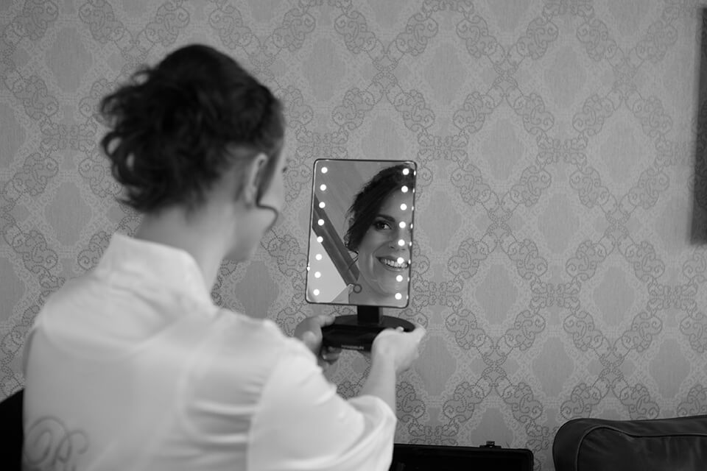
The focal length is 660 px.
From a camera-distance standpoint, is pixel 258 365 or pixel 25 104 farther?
pixel 25 104

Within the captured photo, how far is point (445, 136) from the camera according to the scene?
5.74 ft

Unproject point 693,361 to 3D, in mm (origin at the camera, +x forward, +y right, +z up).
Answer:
(1794, 922, -343)

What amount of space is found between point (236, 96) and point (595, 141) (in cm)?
124

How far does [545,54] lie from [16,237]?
4.89 feet

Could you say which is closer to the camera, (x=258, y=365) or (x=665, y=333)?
(x=258, y=365)

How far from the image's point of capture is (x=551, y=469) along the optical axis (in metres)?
1.78

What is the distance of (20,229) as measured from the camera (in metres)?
1.77

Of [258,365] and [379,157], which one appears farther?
[379,157]

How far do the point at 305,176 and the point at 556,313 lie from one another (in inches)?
29.9

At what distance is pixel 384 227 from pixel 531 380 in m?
0.67

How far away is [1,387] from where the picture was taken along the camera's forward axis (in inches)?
69.9

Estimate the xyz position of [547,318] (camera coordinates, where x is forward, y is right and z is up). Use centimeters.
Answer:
(176, 52, -22)

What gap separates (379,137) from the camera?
68.9 inches

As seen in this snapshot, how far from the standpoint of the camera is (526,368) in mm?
1763

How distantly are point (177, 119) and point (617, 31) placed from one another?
139 cm

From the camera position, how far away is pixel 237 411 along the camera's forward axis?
2.39 feet

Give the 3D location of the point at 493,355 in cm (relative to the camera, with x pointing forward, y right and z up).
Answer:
(176, 37, -32)

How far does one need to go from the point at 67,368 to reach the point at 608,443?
1159mm

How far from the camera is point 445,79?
1.75m

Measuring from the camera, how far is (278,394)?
74 cm
